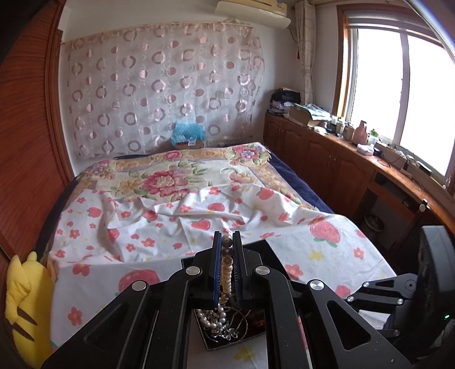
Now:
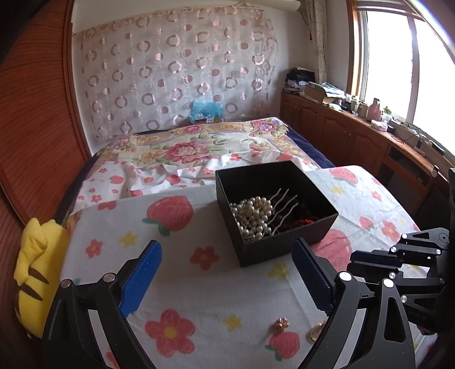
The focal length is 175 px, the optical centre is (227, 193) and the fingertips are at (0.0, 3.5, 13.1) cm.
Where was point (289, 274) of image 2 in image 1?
[254, 356]
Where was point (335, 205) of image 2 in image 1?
[311, 275]
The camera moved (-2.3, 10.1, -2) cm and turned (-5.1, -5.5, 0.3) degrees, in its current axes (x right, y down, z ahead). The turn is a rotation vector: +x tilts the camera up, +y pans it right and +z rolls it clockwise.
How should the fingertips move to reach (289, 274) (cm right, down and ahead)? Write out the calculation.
Match in image 1: (254, 356)
Lens distortion: too large to triangulate
Depth by eye ≈ 18.6 cm
Right of the camera ≈ 7.5 cm
Down from the camera ≈ 9.8 cm
From the fingertips = (right, down, depth) - fingertips = (7.5, 9.8, 18.6) - (0.0, 3.5, 13.1) = (7.5, 6.3, 5.5) cm
Would closing now pinch that exact spot? no
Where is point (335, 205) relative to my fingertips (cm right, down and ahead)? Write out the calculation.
Match in image 1: (311, 275)
Lens distortion: too large to triangulate
Depth by eye ≈ 27.4 cm
Right of the camera ≈ 19.6 cm
Down from the camera ≈ 2.2 cm
From the fingertips = (right, down, depth) - fingertips = (19.6, 2.2, 27.4) - (0.0, 3.5, 13.1) = (19.6, -1.3, 14.3) cm
Would closing now pinch that exact spot? no
